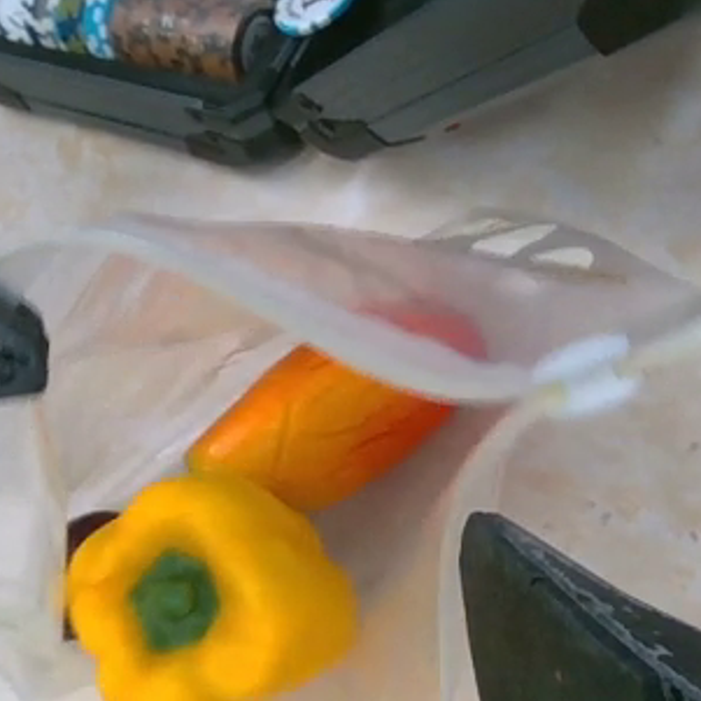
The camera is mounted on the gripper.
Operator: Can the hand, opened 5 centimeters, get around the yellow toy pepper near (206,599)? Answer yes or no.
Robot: No.
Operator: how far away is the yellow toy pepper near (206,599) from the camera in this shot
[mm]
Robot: Roughly 270 millimeters.
